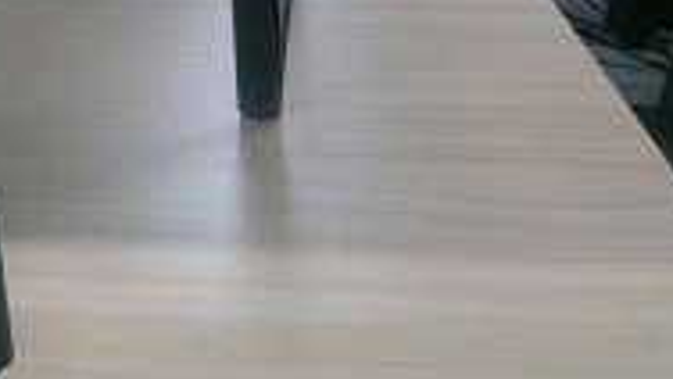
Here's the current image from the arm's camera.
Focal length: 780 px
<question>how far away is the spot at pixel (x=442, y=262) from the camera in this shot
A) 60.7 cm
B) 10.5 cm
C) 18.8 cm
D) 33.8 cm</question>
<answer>C)</answer>
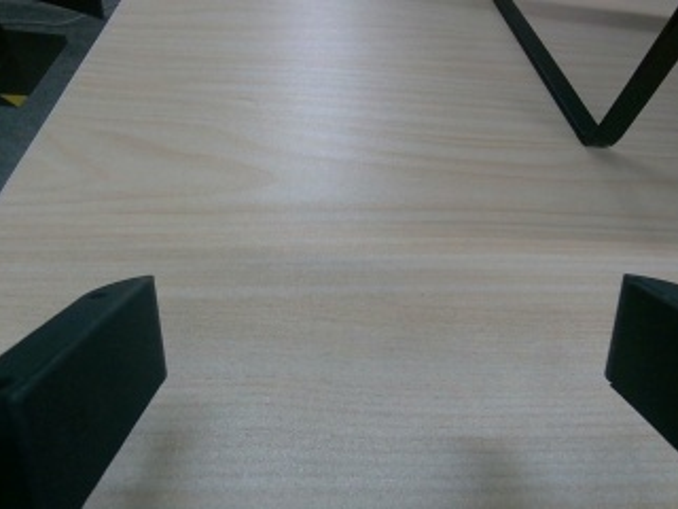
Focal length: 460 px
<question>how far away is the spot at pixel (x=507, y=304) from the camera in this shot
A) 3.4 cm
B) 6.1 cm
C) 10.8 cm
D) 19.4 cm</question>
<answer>D)</answer>
